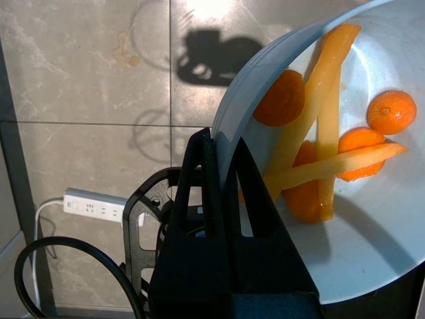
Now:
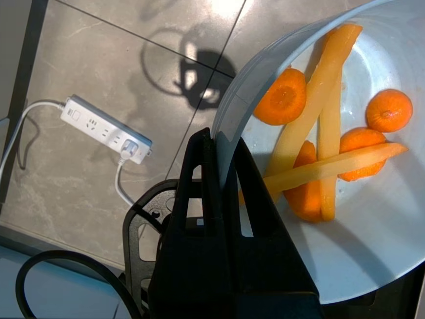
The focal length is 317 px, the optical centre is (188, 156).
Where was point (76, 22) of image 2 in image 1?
[44, 132]
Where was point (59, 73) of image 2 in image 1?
[50, 175]
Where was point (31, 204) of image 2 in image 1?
[74, 283]
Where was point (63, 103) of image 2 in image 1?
[62, 198]
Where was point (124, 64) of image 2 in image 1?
[95, 149]
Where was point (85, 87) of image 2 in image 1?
[73, 179]
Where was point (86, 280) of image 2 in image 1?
out of view
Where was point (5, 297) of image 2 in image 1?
out of view
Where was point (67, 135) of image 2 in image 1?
[76, 220]
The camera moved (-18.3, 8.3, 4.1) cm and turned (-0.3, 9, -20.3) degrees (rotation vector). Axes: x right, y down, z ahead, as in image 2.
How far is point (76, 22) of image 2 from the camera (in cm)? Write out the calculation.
In image 1: (44, 132)
Lens distortion: small
With the camera's turn undone = (44, 132) rotated by (0.3, -9, 20.3) degrees = (0, 66)
Disparity in x = 0 - 76 = -76 px
Pixels from centre = 0 - 188 = -188 px
Depth = (focal length × move right - pixels from centre × move ahead) / disparity = (317 × (-18.3) - (-188) × 4.1) / (-76) = (-5801.1 - (-770.8)) / (-76) = -5030.3 / (-76) = 66.2 cm
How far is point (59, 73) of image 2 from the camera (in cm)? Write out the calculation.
In image 1: (50, 175)
Lens distortion: small
With the camera's turn undone = (50, 175) rotated by (0.3, -9, 20.3) degrees = (-11, 112)
Disparity in x = -11 - 59 = -70 px
Pixels from centre = -11 - 188 = -199 px
Depth = (focal length × move right - pixels from centre × move ahead) / disparity = (317 × (-18.3) - (-199) × 4.1) / (-70) = (-5801.1 - (-815.9)) / (-70) = -4985.2 / (-70) = 71.2 cm
